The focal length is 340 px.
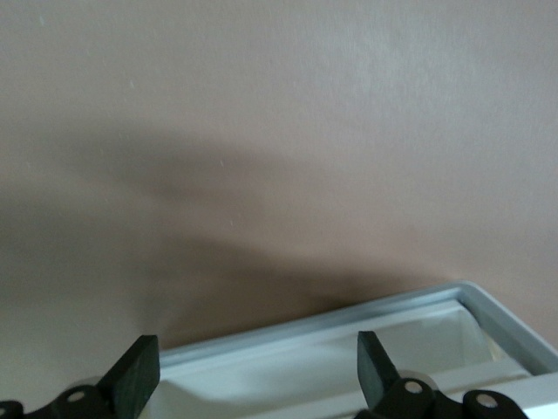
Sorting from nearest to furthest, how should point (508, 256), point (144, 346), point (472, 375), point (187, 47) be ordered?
point (144, 346), point (472, 375), point (187, 47), point (508, 256)

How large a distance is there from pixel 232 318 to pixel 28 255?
168 millimetres

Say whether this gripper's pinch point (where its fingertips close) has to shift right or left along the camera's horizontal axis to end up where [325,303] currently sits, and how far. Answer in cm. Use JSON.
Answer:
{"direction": "right", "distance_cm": 4.6}

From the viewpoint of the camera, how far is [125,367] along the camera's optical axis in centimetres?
12.1

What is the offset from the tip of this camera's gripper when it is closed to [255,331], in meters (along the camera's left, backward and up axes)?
(0.012, -0.117, -0.036)

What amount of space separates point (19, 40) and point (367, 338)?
273 millimetres

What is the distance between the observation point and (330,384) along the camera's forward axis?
0.260 meters

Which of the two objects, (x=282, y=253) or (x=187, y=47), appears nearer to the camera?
(x=187, y=47)

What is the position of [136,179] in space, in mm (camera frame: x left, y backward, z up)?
(106, -245, 25)

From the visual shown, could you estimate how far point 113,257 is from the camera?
0.264 m

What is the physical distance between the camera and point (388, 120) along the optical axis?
23.3 centimetres

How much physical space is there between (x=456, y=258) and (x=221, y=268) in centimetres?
18.6

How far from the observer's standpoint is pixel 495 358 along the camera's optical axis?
0.213 m

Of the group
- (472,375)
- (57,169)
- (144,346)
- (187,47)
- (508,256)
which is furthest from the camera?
(508,256)

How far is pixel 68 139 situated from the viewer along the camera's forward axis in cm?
23.6

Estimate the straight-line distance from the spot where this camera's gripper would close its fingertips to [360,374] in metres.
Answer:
0.049

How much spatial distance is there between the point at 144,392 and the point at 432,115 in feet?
0.763

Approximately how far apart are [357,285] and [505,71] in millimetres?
183

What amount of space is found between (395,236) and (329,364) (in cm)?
11.1

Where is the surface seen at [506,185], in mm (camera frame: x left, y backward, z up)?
(-165, -247, 20)

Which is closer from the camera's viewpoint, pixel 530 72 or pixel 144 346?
pixel 144 346

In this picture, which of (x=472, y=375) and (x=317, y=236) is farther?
(x=317, y=236)

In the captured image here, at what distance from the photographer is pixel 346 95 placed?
0.228 meters

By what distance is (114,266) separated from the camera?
0.874ft

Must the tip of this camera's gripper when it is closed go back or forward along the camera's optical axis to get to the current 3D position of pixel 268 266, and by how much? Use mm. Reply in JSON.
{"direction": "forward", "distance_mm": 103}

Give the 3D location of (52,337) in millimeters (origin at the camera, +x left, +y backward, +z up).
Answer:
(196, -287, -106)

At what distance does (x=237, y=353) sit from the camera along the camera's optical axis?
0.882ft
